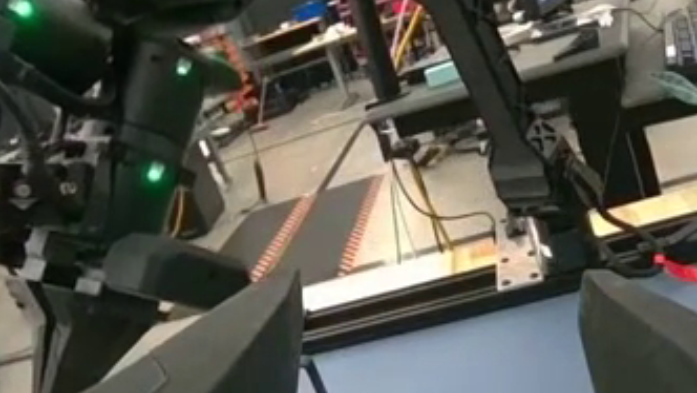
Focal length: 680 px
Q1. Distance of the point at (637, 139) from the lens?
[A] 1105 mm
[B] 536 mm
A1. [A]

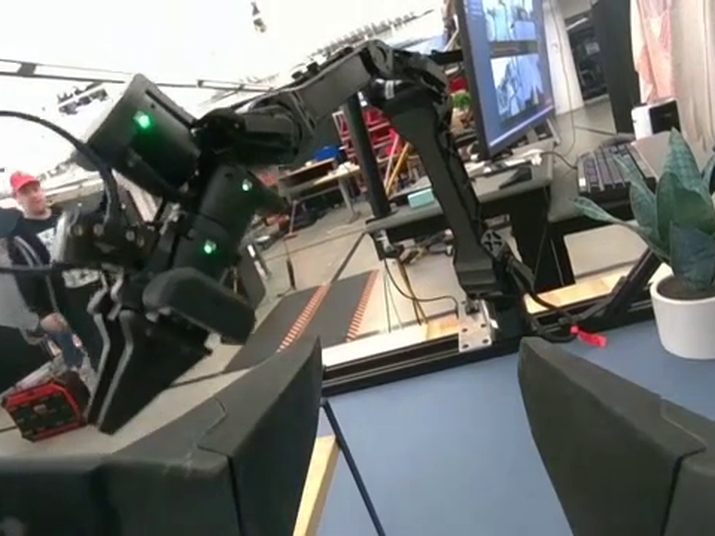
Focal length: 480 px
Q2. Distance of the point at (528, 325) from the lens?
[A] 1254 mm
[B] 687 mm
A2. [B]

